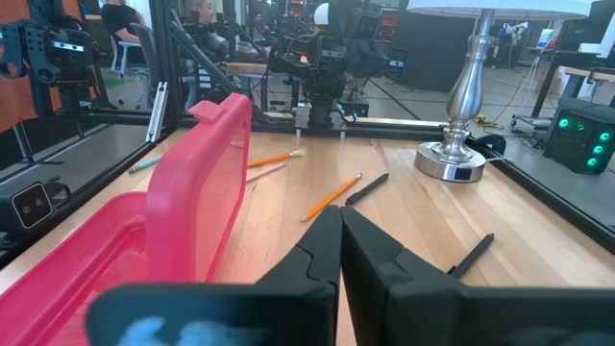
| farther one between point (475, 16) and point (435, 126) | Point (435, 126) |
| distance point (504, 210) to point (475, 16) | 0.32 m |
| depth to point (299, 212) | 0.45 m |
